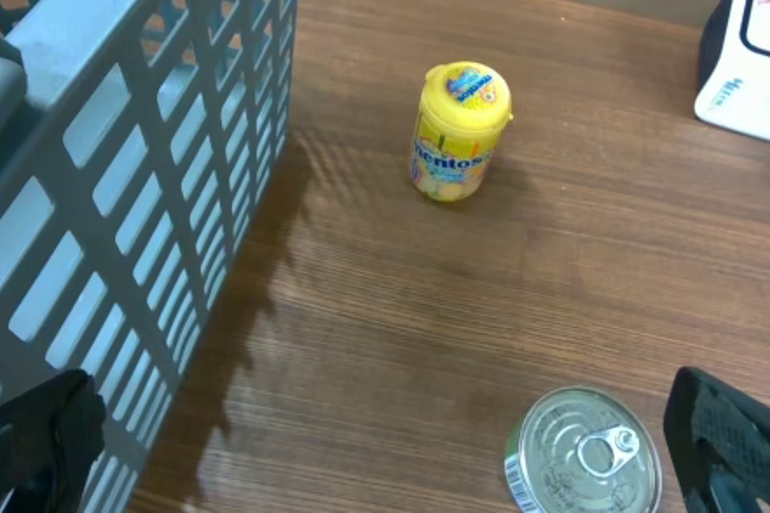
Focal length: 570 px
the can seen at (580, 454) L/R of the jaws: Right.
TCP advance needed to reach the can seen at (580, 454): 0.14 m.
